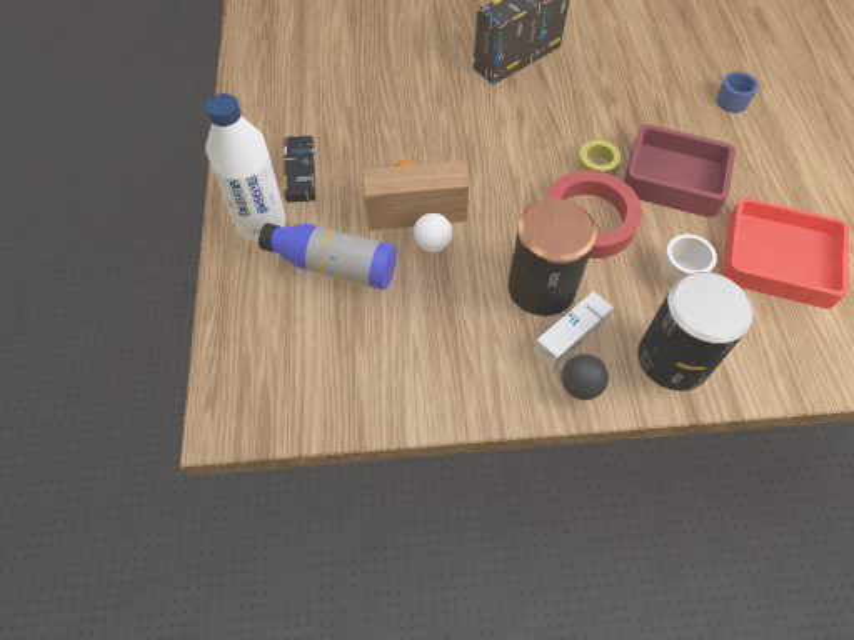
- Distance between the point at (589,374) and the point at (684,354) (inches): 3.4
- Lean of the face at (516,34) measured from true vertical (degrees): 0
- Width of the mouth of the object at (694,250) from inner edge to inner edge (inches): 1.7
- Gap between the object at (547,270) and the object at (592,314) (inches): 0.4
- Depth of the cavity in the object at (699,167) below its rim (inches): 1.0
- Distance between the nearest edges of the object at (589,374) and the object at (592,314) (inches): 0.3
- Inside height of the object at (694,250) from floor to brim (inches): 1.5
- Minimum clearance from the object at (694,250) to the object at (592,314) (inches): 3.1
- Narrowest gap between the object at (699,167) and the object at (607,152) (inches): 0.4
